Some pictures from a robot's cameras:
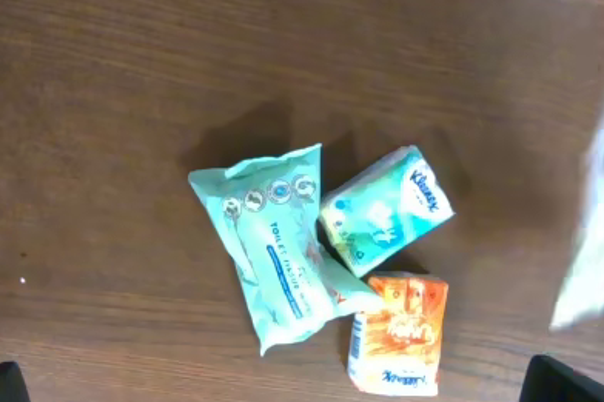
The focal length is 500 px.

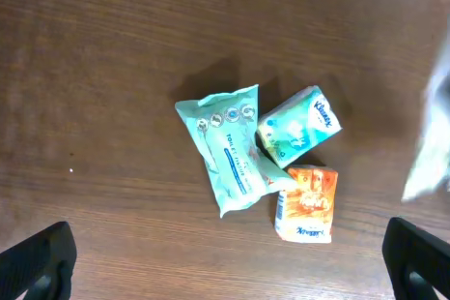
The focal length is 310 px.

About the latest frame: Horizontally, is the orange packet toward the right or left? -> right
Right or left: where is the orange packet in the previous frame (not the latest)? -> right
